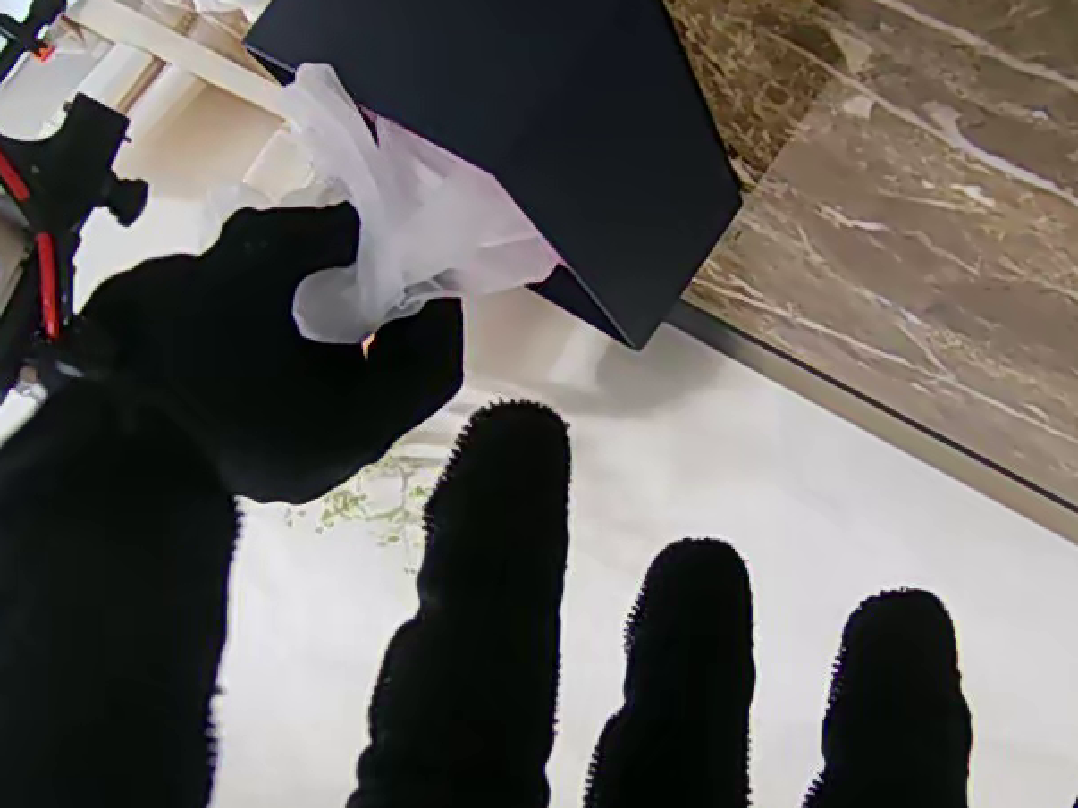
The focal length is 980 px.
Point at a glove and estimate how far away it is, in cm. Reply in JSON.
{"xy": [288, 404], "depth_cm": 33.3}
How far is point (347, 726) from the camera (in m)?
0.71
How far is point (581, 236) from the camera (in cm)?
31.5
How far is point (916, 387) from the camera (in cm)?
47.0
